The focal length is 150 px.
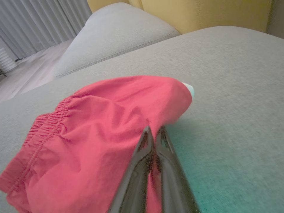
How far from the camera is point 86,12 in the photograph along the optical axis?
10.446 feet

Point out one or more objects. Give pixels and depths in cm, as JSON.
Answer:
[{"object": "red cloth", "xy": [105, 130], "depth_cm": 11.8}]

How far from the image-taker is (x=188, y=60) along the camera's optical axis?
10.48 inches

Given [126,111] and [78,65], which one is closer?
[126,111]

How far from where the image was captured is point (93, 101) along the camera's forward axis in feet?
0.484

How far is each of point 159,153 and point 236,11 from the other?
24.33 inches

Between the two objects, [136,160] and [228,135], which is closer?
[136,160]

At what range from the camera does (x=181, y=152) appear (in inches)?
5.53

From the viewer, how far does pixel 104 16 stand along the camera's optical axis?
1.277 meters

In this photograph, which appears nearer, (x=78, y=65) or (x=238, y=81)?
(x=238, y=81)

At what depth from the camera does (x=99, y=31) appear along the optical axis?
0.810 m

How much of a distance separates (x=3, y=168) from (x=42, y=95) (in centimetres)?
17.5

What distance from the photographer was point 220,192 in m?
0.106

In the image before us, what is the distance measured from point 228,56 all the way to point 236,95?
10.5 centimetres

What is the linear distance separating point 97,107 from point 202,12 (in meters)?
0.528

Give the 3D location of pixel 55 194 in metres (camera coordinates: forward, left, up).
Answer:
(0.102, 0.062, -0.063)

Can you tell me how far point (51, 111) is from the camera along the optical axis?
0.852ft

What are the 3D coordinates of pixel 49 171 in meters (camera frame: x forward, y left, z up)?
(0.120, 0.076, -0.053)
